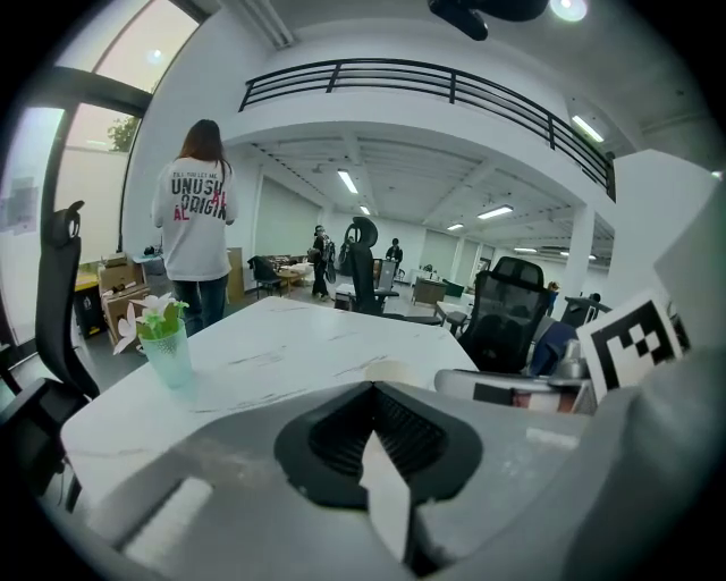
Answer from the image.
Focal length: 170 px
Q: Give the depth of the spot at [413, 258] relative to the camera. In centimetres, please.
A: Estimated at 499.6 centimetres.
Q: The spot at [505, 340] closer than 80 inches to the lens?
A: Yes
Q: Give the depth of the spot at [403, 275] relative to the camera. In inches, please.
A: 202.7 inches.
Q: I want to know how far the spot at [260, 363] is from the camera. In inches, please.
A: About 11.3 inches from the camera.
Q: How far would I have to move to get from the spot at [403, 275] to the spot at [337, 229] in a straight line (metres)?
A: Estimated: 2.527 metres.
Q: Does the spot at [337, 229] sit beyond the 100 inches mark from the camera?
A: Yes
